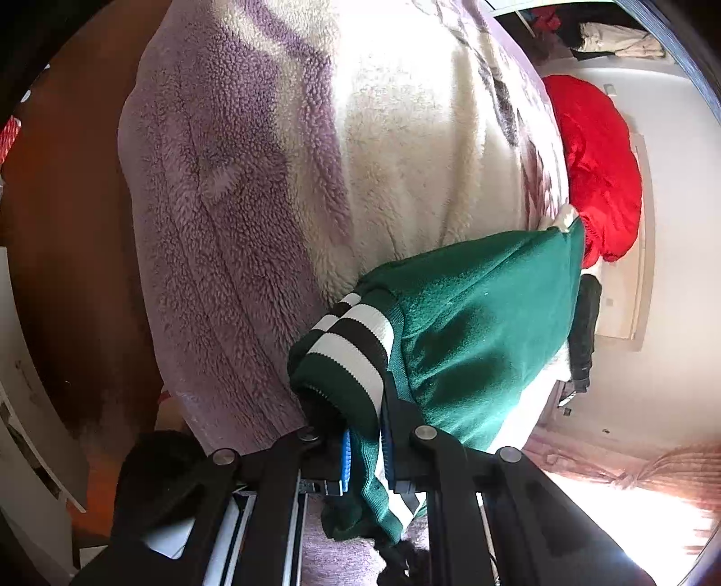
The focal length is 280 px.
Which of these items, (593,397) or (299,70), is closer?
(299,70)

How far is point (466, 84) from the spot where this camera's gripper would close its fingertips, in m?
0.317

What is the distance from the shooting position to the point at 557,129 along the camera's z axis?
0.706m

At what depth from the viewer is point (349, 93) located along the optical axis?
0.158 m

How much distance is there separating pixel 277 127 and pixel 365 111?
0.070 meters

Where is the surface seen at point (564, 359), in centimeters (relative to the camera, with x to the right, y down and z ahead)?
(56.6, 15.1, 61.9)

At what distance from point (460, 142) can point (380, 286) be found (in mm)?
186

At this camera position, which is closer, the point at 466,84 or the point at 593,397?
the point at 466,84

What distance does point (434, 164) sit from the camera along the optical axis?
21.5 centimetres

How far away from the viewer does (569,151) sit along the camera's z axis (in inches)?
28.76

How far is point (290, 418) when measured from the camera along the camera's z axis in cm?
18.5

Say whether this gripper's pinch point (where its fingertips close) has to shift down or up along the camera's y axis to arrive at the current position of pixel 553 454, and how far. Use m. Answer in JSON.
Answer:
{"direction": "down", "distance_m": 0.868}

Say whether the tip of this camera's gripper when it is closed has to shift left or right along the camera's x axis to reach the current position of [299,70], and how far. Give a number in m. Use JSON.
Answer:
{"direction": "left", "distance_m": 0.039}

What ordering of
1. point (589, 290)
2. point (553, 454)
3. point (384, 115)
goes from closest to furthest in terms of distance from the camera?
point (384, 115) < point (589, 290) < point (553, 454)

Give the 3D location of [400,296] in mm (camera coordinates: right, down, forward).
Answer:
(22, -5, 153)

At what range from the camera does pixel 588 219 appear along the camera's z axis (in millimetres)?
778

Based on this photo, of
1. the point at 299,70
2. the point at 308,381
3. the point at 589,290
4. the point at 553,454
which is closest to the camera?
the point at 308,381

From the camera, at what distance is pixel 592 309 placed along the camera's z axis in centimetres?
59.1

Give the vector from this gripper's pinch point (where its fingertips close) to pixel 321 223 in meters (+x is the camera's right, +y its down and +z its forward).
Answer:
(-0.024, -0.085, 0.035)

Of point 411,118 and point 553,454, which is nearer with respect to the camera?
point 411,118

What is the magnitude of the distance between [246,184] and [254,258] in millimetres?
47

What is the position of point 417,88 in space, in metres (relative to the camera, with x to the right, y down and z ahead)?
(0.049, -0.194, 0.190)

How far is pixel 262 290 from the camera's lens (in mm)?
166

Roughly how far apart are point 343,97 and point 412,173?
8.2 cm

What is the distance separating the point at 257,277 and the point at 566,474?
6.143ft

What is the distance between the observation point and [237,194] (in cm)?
14.8

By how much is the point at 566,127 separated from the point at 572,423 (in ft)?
6.434
